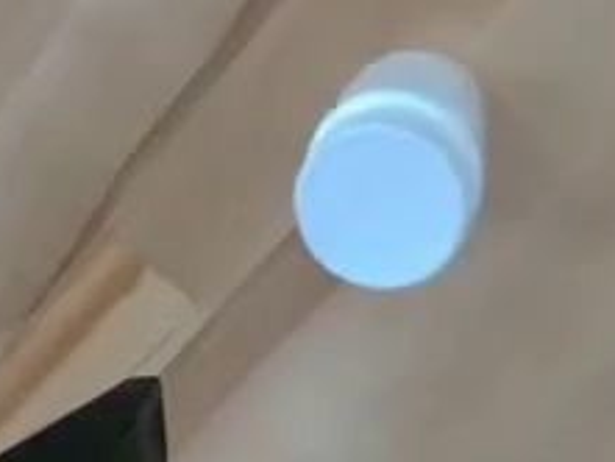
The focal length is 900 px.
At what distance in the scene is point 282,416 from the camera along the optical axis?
306 mm

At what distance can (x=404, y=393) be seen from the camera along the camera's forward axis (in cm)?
29.3

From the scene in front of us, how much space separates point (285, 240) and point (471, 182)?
0.110 m

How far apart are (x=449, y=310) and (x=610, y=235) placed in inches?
2.13

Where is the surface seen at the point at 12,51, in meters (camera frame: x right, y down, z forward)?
(-0.091, -0.055, 0.283)

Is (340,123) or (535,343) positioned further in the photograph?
(535,343)

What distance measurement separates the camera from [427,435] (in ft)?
0.974

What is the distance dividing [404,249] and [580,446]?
13.9cm

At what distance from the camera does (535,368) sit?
280 millimetres

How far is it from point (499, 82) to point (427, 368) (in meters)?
0.094

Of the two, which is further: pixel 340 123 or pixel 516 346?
pixel 516 346

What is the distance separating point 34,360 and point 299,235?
109mm

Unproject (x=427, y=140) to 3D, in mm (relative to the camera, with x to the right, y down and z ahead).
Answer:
(24, -18, 177)

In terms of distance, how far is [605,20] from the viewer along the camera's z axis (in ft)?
0.791

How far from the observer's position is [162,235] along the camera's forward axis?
0.293 m

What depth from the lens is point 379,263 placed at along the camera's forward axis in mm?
187

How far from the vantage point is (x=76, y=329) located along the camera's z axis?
0.310 metres

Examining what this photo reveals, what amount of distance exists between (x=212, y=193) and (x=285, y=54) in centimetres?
5.0

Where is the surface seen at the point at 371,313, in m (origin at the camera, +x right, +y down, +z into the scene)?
(0.021, 0.026, 0.286)

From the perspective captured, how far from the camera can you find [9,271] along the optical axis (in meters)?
0.309
